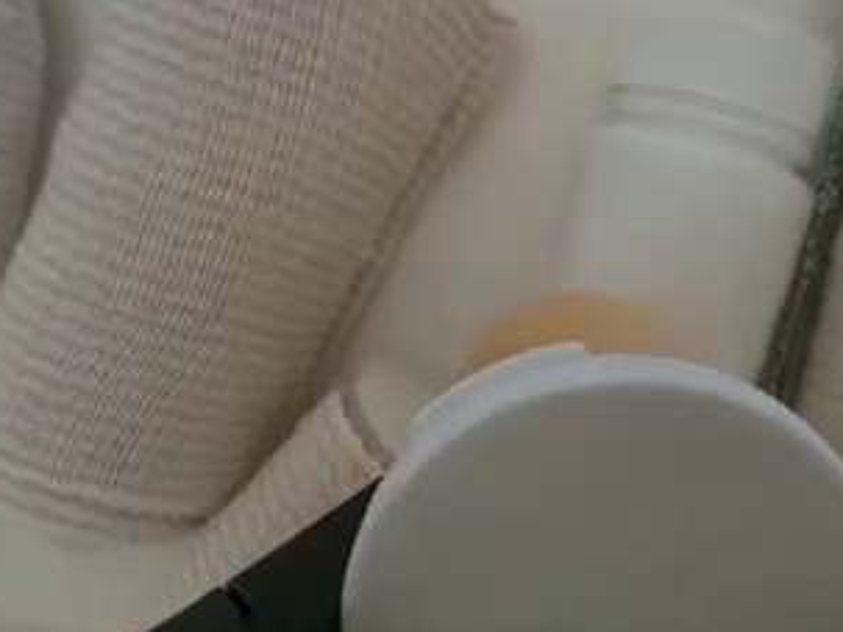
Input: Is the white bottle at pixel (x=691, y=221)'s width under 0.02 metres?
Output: No.
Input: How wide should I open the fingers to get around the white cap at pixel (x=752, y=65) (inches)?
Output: Just about 0.5 inches.
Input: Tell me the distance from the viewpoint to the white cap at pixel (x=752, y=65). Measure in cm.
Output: 13.6 centimetres.
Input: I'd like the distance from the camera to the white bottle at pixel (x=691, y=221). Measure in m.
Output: I'd say 0.136 metres.
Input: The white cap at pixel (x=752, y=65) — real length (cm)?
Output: About 3.3 centimetres.
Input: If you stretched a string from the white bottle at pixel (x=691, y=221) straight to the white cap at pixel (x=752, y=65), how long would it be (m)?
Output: It's about 0.025 metres.
